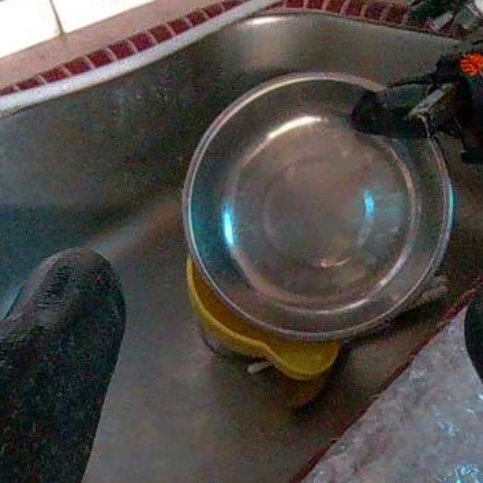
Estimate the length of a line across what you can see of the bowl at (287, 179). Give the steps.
Physical span ≈ 16.6 cm
Endpoints: (222, 112), (408, 303)
Span in pixels = sqrt((408 - 222)^2 + (303 - 112)^2) = 267 px
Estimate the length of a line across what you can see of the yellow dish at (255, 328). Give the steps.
Physical span ≈ 10.2 cm
Endpoints: (188, 292), (328, 369)
Span in pixels = sqrt((328 - 188)^2 + (369 - 292)^2) = 160 px
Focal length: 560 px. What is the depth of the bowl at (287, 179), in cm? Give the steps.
Depth = focal length * physical span / span in pixels = 560 * 16.6 / 267 = 34.8 cm
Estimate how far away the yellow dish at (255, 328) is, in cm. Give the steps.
Depth = focal length * physical span / span in pixels = 560 * 10.2 / 160 = 35.7 cm
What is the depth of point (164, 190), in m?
0.494
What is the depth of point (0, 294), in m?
0.405
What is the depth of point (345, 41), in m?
0.465
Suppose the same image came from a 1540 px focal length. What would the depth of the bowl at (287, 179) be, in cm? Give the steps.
Depth = focal length * physical span / span in pixels = 1540 * 16.6 / 267 = 95.7 cm
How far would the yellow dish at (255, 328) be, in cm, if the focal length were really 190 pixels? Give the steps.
Depth = focal length * physical span / span in pixels = 190 * 10.2 / 160 = 12.1 cm
